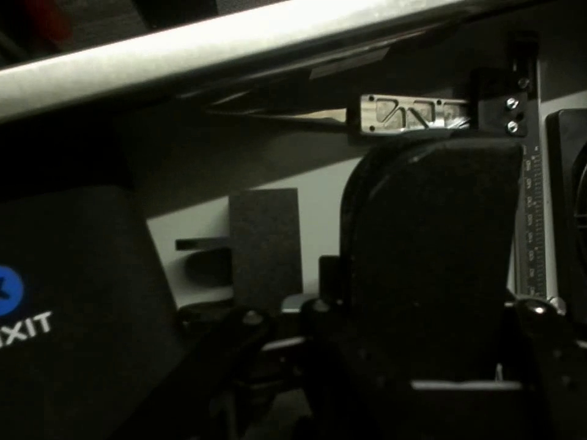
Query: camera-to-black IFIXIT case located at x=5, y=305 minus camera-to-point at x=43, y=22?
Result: -74 millimetres.
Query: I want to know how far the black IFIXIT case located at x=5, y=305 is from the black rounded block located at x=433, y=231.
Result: 178 millimetres.
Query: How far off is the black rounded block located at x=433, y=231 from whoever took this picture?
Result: 119 millimetres.
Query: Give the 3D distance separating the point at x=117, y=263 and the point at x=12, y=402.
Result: 70 millimetres.
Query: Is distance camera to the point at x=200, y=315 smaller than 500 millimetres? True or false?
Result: True.
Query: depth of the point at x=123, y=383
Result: 203 millimetres.
